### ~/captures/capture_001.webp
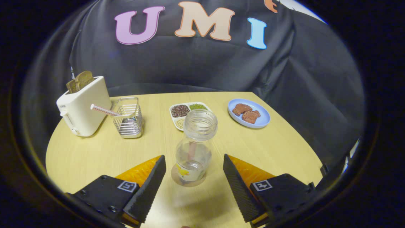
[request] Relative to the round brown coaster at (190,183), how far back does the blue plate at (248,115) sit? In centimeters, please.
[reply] About 23.2 centimeters.
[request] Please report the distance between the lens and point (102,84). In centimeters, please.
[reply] About 28.0 centimeters.
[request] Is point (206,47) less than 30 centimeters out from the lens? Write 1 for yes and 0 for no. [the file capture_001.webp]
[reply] 0
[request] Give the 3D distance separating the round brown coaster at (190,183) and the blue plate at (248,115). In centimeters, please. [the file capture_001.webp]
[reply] About 35.7 centimeters.
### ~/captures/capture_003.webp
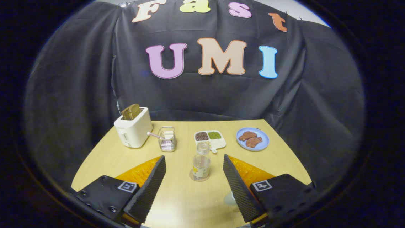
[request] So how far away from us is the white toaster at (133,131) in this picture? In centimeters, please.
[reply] About 44.4 centimeters.
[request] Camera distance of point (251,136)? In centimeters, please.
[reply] About 60.8 centimeters.
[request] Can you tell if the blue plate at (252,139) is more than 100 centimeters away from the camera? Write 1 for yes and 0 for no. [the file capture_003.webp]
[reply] 0
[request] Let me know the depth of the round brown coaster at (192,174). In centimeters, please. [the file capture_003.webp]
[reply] About 39.7 centimeters.
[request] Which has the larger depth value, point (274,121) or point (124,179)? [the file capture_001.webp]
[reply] Point (274,121).
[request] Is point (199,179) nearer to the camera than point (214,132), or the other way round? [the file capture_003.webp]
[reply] Point (199,179).
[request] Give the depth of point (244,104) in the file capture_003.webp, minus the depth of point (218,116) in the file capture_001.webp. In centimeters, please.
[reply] 45.2 centimeters.
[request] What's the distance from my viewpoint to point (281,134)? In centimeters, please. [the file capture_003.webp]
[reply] About 103.2 centimeters.
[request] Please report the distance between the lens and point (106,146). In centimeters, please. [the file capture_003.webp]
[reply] About 45.9 centimeters.
